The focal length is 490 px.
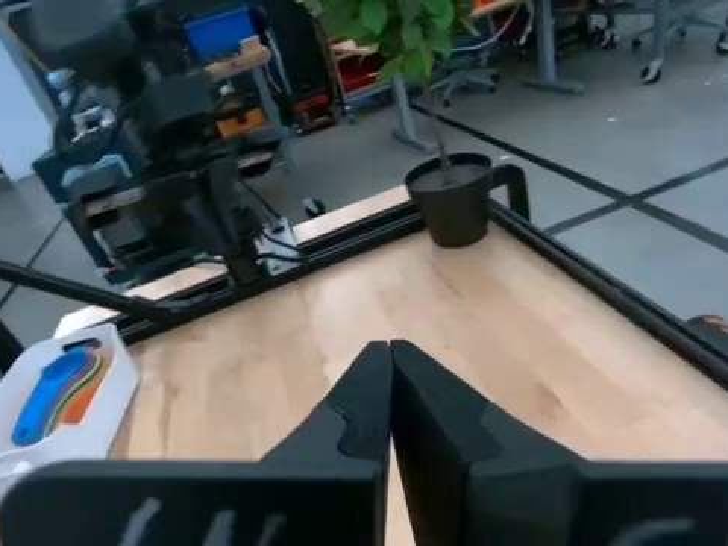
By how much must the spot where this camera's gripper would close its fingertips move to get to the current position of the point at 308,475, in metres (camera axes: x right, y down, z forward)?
(-0.008, -0.005, -0.075)

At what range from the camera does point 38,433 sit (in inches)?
18.94

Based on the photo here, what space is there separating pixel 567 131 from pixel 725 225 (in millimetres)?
1222

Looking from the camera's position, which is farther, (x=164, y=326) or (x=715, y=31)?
(x=715, y=31)

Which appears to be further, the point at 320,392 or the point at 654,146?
the point at 654,146

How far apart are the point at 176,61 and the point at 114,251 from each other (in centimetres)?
251.6

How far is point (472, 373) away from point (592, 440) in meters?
0.122

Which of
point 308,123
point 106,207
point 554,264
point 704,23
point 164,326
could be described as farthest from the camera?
point 308,123

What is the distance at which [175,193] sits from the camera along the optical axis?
0.384 meters

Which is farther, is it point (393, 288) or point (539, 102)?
point (539, 102)

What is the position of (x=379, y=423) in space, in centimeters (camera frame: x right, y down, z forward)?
(0.2, 2.1, 6.7)

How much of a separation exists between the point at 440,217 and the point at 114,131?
0.400m

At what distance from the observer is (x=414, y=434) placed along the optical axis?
0.081m

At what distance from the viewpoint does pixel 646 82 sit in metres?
3.122

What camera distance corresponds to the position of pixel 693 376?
0.416m

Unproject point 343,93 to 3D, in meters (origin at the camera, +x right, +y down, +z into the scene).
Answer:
(-0.180, -1.530, 4.184)

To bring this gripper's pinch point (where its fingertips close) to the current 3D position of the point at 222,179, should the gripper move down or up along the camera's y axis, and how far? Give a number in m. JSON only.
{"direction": "up", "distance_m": 0.097}

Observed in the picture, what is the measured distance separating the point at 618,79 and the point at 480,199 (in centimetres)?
327.1

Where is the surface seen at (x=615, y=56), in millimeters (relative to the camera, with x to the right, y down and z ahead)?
(1825, -1577, 3673)

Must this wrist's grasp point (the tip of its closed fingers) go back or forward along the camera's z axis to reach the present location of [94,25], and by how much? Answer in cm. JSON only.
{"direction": "forward", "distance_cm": 22.5}

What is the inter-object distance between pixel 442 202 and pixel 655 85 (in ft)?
10.206

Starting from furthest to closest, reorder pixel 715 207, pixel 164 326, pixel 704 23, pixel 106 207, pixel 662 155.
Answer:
pixel 704 23 → pixel 662 155 → pixel 715 207 → pixel 164 326 → pixel 106 207

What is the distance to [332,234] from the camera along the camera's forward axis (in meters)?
0.776

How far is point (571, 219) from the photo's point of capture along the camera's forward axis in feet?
7.019

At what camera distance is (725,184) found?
2042mm

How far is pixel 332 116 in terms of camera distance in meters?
4.358

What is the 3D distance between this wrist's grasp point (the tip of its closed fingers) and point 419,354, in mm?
14
